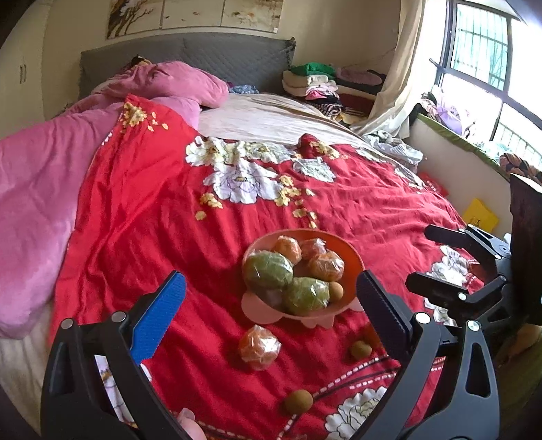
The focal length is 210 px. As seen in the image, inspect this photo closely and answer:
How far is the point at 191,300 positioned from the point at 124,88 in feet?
2.856

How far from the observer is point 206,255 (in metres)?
0.252

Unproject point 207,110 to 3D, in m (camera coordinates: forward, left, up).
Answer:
(0.940, 0.323, 0.558)

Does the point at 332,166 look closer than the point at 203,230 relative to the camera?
No

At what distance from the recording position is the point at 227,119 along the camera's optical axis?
81.3cm

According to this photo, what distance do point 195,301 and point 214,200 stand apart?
171mm

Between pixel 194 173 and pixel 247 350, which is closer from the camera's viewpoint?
pixel 247 350

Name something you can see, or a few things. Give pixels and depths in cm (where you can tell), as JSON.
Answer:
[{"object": "red bedspread", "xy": [166, 209], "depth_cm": 30.7}, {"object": "window wall", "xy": [469, 168]}, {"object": "orange footed bowl", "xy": [352, 252], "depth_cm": 27.7}]

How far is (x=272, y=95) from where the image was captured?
157.8 centimetres

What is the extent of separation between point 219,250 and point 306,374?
0.589 ft

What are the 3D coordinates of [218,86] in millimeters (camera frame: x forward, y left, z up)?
(858, 256, 649)

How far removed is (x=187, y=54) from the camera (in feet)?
4.406

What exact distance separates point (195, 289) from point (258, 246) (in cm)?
9.7

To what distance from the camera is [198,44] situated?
1.320 metres

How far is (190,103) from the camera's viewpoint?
2.115 feet

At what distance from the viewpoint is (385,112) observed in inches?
53.81

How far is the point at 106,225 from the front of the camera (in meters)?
0.237

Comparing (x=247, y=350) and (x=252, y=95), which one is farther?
(x=252, y=95)
